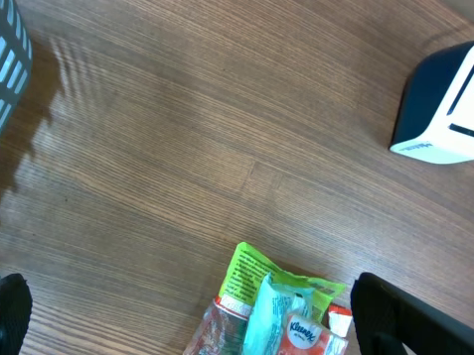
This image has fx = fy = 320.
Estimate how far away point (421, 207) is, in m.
0.403
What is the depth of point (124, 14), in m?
0.327
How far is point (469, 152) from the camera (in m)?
0.344
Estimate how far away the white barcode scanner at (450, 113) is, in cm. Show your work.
True span: about 12.6 cm
Edge pixels: (450, 48), (450, 163)
Apparent span = 163 - 48 = 115 px
Depth = focal length * true span / apparent span = 320 * 12.6 / 115 = 35.1 cm
